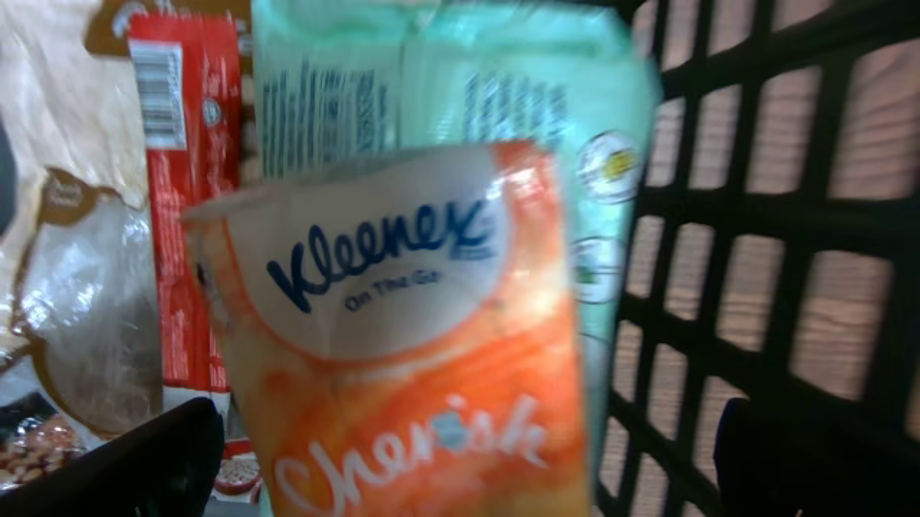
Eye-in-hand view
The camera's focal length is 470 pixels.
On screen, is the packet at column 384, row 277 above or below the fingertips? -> Above
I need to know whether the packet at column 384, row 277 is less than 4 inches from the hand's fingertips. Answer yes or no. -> Yes
